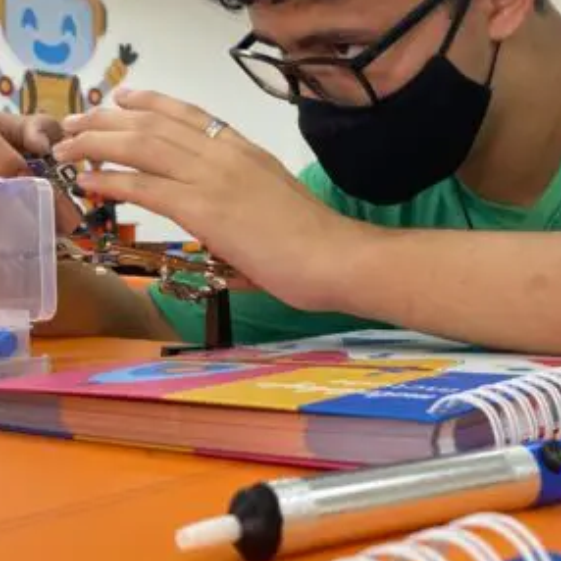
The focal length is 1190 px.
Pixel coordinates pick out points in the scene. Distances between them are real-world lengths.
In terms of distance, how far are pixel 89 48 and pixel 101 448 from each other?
3346 mm

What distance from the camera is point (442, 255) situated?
2.61 feet

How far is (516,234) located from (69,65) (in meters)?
3.14

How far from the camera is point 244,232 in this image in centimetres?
86

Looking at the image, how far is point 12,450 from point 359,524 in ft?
0.94

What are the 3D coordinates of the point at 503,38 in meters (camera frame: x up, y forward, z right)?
(0.22, 1.06, 0.20)

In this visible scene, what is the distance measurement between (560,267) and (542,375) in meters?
0.18

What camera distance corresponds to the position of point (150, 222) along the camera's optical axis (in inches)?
137

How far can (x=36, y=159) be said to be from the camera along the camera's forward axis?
3.57ft

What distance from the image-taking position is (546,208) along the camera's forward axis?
113 cm

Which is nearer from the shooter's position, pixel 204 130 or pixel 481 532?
pixel 481 532

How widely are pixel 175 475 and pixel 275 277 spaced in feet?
0.94

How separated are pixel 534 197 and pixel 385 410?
26.4 inches

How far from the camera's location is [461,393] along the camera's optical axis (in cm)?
58

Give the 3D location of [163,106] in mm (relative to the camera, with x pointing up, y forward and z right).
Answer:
(132, 921, -88)

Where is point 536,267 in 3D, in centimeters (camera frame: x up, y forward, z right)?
(1, 77, 17)

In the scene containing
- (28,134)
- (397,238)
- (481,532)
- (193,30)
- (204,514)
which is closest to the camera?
(481,532)

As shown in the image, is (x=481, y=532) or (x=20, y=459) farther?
(x=20, y=459)

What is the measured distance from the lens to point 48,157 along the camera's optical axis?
1074mm

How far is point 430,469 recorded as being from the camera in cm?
45

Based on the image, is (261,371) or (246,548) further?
(261,371)

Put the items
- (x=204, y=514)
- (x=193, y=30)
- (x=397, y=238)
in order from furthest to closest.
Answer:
(x=193, y=30), (x=397, y=238), (x=204, y=514)

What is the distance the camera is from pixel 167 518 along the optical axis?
50cm
